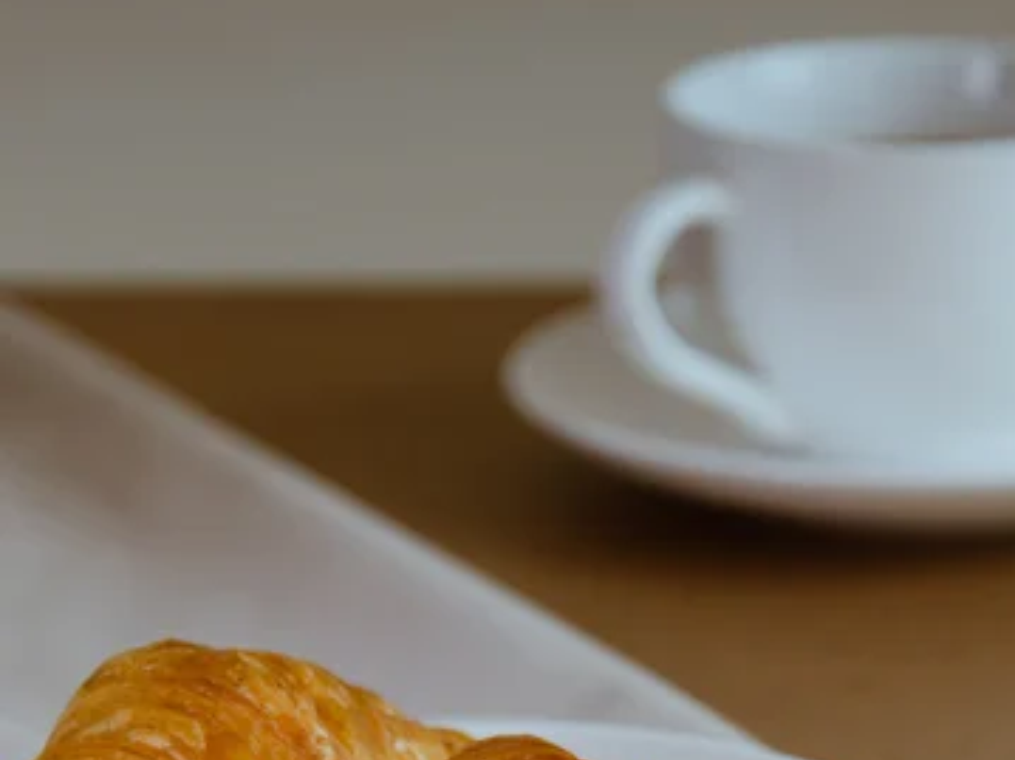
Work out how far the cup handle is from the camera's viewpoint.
As far as I can tell, the cup handle is 32.5 in from the camera.
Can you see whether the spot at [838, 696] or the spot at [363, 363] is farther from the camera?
Depth comparison of the spot at [838, 696] and the spot at [363, 363]: the farther is the spot at [363, 363].
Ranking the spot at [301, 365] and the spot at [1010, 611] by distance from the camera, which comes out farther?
Of the spot at [301, 365] and the spot at [1010, 611], the more remote from the camera is the spot at [301, 365].
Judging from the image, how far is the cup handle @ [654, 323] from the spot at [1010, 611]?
Between the cup handle @ [654, 323] and the spot at [1010, 611], the distance is 3.6 in.
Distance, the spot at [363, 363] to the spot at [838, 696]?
The straight-line distance between the spot at [363, 363] and the spot at [838, 696] is 10.2 in.
